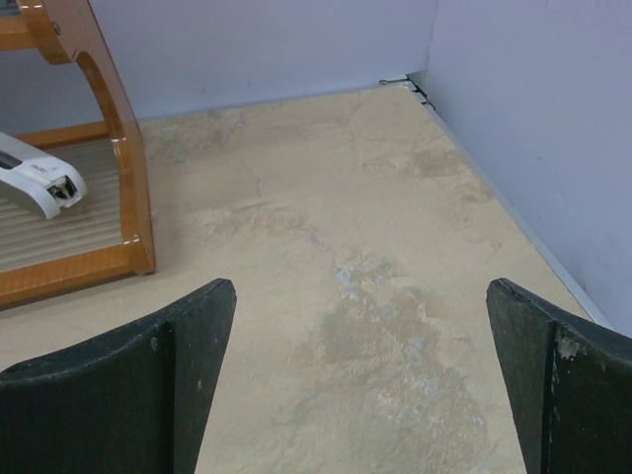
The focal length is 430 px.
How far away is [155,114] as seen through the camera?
1.595ft

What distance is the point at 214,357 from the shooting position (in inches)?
5.29

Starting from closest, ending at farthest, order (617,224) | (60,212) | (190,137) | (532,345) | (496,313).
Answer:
(532,345) → (496,313) → (617,224) → (60,212) → (190,137)

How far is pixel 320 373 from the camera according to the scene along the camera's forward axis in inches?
10.30

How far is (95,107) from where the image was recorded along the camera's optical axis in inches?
17.92

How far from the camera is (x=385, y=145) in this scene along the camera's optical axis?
0.420 m

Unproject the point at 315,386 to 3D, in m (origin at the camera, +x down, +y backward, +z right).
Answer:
(0.090, -0.256, 0.000)

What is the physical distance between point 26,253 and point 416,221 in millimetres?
296

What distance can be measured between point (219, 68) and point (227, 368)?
0.335 metres

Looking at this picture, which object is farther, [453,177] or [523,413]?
[453,177]

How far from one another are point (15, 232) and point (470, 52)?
43.9 centimetres

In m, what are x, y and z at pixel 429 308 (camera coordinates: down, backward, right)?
(0.050, -0.289, 0.079)

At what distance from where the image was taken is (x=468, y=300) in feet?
0.955

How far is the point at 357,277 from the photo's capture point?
0.310 m

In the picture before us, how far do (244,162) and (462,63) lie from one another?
0.256 m

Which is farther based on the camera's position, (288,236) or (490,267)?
(288,236)

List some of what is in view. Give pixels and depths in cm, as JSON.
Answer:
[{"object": "white stapler", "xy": [17, 177], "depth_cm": 33.1}]

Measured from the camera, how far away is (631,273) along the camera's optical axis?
274 millimetres
